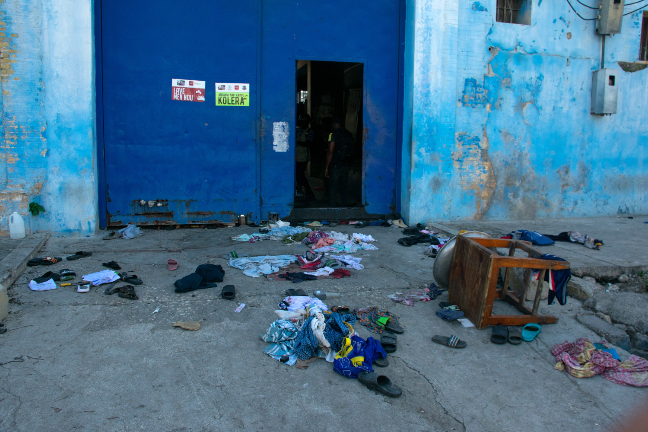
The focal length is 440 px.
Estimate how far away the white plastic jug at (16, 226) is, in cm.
607.4
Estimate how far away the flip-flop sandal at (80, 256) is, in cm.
547.7
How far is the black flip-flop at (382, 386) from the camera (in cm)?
290.4
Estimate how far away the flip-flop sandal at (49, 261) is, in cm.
518.0
